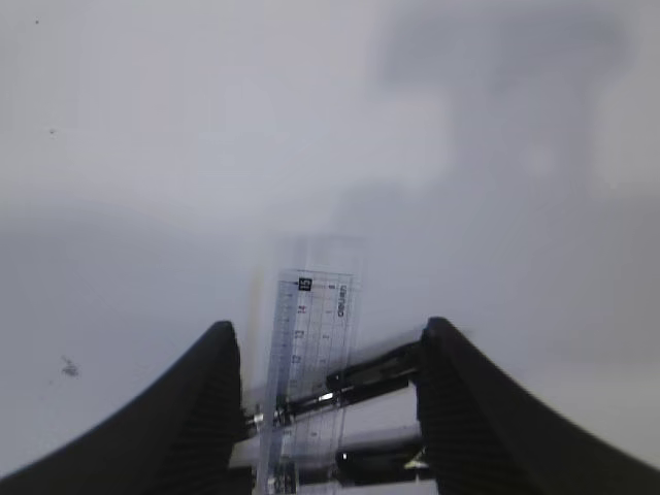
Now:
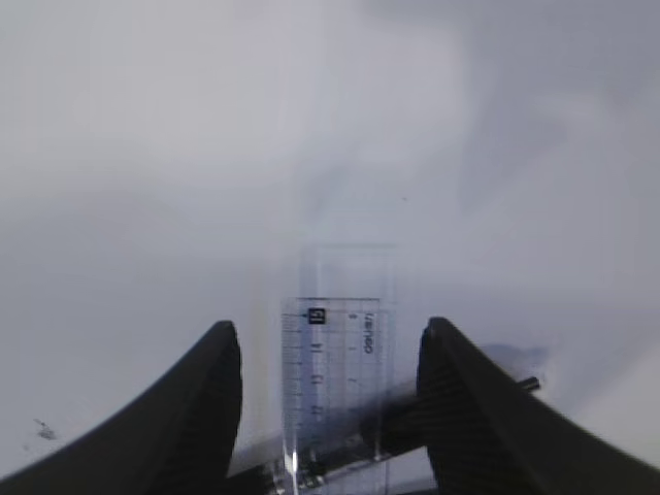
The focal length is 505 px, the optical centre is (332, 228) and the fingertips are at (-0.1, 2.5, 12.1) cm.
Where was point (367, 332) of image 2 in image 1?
[341, 300]
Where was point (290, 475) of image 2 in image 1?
[268, 415]
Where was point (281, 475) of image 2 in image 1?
[260, 415]
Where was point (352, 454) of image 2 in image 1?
[320, 401]
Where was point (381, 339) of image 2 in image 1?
[350, 307]
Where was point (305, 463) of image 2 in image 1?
[282, 404]
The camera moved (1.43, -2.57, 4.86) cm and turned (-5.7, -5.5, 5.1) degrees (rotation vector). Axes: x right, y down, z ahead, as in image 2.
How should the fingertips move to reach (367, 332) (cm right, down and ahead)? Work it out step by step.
In image 1: (341, 300)
Lens distortion: small
With the camera's turn undone = (341, 300) rotated by (5.7, 5.5, -5.1) degrees = (394, 246)
Shift in y = 246 - 332 = -86 px
Pixels from centre = 246 - 228 = 18 px
Depth = (focal length * move down - pixels from centre * move ahead) / shift = (505 * (-2.57) - 18 * 4.86) / (-86) = (-1297.85 - 87.48) / (-86) = -1385.33 / (-86) = 16.1 cm
Right of the camera = (x - centre x) * depth / focal length = (367 - 332) * 16.1 / 505 = 1.1 cm
Down from the camera = (y - centre y) * depth / focal length = (332 - 228) * 16.1 / 505 = 3.3 cm
From the fingertips = (right, down, depth) - fingertips = (1.1, 3.3, 16.1) - (-0.1, 2.5, 12.1) = (1.2, 0.8, 4.0) cm
Between the fingers? no
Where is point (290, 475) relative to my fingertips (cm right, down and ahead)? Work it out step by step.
In image 1: (268, 415)
Lens distortion: small
With the camera's turn undone = (268, 415) rotated by (5.7, 5.5, -5.1) degrees = (332, 361)
Shift in y = 361 - 475 = -114 px
Pixels from centre = 361 - 228 = 133 px
Depth = (focal length * move down - pixels from centre * move ahead) / shift = (505 * (-2.57) - 133 * 4.86) / (-114) = (-1297.85 - 646.38) / (-114) = -1944.23 / (-114) = 17.1 cm
Right of the camera = (x - centre x) * depth / focal length = (290 - 332) * 17.1 / 505 = -1.4 cm
Down from the camera = (y - centre y) * depth / focal length = (475 - 228) * 17.1 / 505 = 8.4 cm
From the fingertips = (right, down, depth) - fingertips = (-1.4, 8.4, 17.1) - (-0.1, 2.5, 12.1) = (-1.3, 5.9, 5.0) cm
Between the fingers? no
